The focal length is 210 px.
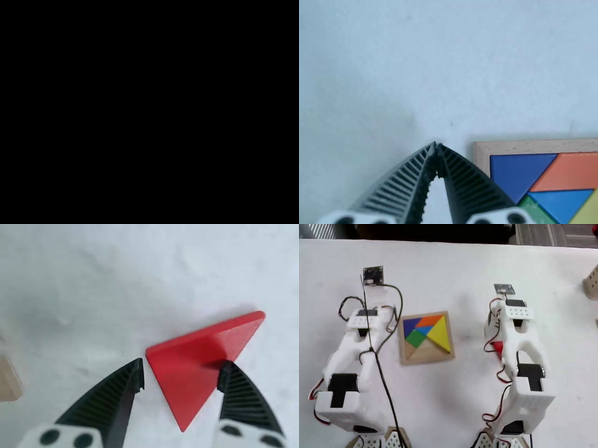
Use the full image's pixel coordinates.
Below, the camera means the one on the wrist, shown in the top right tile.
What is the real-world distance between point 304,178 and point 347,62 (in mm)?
89

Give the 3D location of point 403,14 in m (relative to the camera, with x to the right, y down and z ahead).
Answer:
(-0.035, -0.077, 0.163)

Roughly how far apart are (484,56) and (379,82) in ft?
0.270

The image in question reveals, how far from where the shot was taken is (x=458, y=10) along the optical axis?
0.539 ft

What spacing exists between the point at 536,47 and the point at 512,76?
3.0 cm

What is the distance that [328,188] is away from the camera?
0.489 ft

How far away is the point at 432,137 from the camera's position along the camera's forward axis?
15.5 centimetres

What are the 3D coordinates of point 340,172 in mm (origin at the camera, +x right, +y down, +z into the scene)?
(-78, 41, 150)

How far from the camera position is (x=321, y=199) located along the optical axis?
148 mm

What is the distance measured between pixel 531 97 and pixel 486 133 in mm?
44

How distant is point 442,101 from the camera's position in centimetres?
15.8

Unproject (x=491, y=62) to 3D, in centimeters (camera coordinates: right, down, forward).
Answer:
(3.2, -4.0, 16.2)

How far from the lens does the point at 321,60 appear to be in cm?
15.7

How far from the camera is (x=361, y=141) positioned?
15.3 centimetres

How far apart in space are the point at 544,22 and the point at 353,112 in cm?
16.1

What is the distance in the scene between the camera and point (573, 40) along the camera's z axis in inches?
6.51

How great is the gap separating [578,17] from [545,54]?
0.135ft

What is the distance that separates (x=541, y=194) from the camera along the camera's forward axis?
0.148 metres
